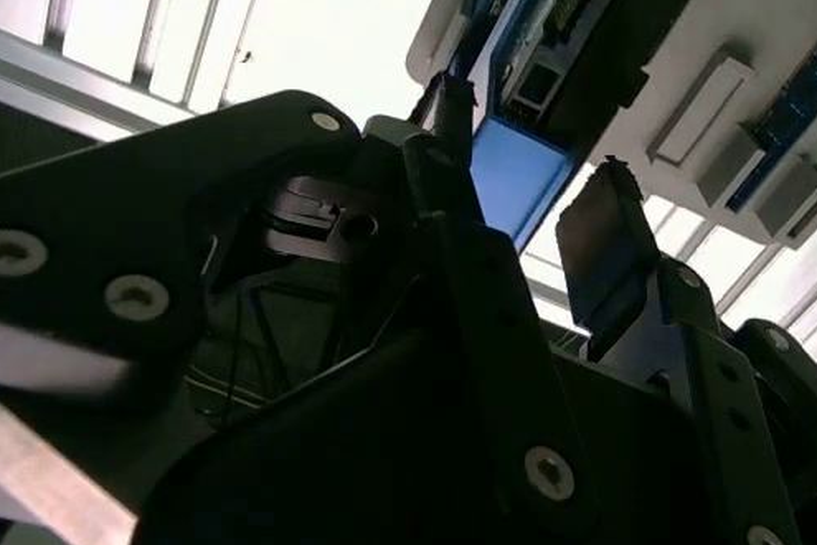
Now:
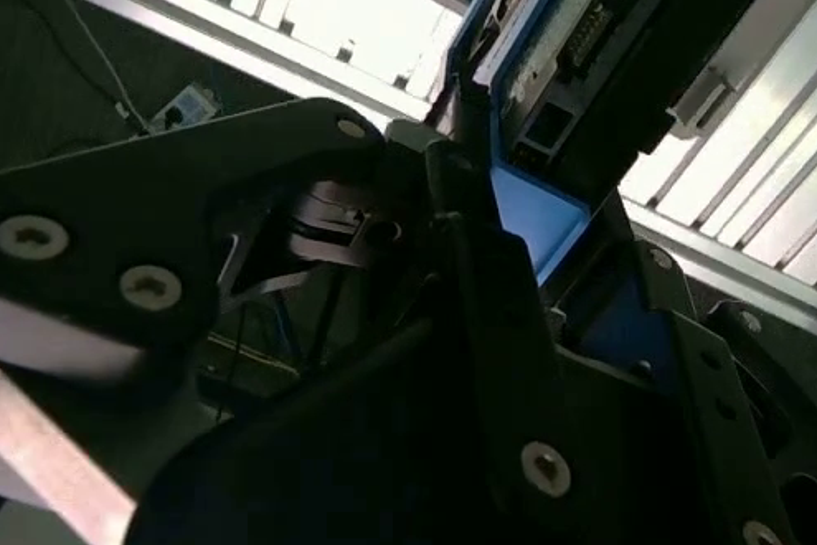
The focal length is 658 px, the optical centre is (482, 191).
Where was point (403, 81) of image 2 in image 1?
hidden
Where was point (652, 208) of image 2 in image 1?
hidden
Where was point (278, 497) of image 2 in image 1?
on the gripper
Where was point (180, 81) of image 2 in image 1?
hidden
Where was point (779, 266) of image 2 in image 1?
out of view
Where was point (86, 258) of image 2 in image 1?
on the gripper
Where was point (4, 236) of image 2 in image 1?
on the gripper
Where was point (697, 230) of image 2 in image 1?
hidden
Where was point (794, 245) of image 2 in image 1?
out of view
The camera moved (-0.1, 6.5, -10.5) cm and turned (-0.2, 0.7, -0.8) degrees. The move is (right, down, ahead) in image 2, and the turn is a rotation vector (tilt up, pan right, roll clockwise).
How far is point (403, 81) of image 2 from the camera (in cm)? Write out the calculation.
In image 1: hidden, so can't triangulate
Estimated depth ≈ 43.3 cm
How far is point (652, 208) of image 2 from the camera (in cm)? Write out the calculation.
In image 1: hidden, so can't triangulate
Estimated depth ≈ 48.0 cm
